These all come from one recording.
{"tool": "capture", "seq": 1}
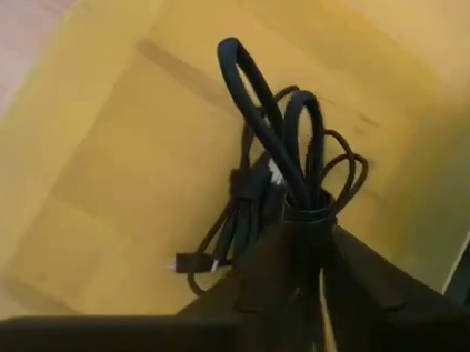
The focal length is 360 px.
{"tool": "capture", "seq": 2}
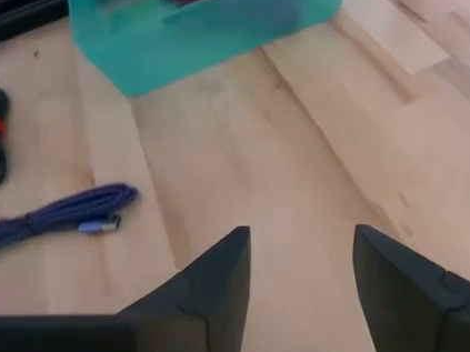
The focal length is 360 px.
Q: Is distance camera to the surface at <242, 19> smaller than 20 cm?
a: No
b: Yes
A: a: No
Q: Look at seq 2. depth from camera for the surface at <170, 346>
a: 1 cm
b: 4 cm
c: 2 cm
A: b: 4 cm
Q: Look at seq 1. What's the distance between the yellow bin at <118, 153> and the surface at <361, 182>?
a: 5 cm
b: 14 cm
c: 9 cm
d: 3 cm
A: b: 14 cm
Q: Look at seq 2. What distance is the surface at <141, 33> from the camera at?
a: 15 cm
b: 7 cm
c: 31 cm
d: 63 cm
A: c: 31 cm
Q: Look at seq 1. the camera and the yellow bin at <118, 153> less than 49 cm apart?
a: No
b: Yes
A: b: Yes
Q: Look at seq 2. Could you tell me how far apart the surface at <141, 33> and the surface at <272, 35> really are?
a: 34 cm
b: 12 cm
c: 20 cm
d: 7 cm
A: b: 12 cm
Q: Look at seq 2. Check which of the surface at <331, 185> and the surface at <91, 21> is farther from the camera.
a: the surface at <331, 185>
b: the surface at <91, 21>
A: b: the surface at <91, 21>
